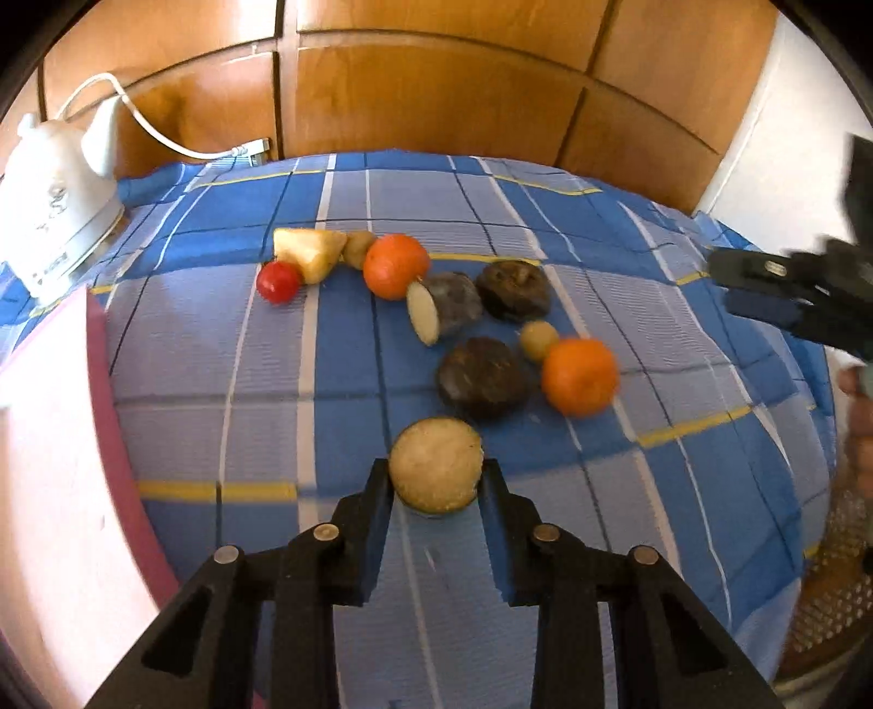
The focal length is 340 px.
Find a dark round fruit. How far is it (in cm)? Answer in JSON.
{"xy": [483, 376], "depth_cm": 14.8}
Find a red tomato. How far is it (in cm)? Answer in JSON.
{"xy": [278, 281], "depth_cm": 17.0}
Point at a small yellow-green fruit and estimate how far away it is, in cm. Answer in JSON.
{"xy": [538, 338], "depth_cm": 17.5}
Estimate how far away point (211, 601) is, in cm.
4.6
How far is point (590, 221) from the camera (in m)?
0.310
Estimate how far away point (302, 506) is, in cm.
12.3
